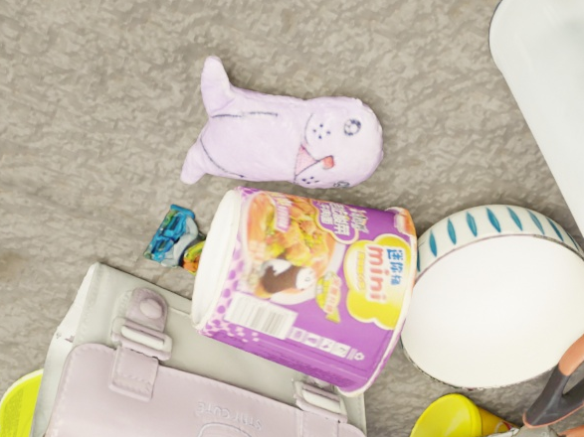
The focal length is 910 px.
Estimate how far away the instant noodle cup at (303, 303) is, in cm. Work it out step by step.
Endpoints: (199, 255), (405, 313)
True size ≈ 11.9 cm
Size in pixels = √((405 − 199)² + (313 − 255)²) = 214 px
Depth = focal length × true size / size in pixels = 910 × 11.9 / 214 = 50.6 cm
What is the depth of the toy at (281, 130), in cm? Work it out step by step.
Endpoints: (187, 152), (382, 152)
True size ≈ 10.5 cm
Size in pixels = 382 − 187 = 195 px
Depth = focal length × true size / size in pixels = 910 × 10.5 / 195 = 49.0 cm
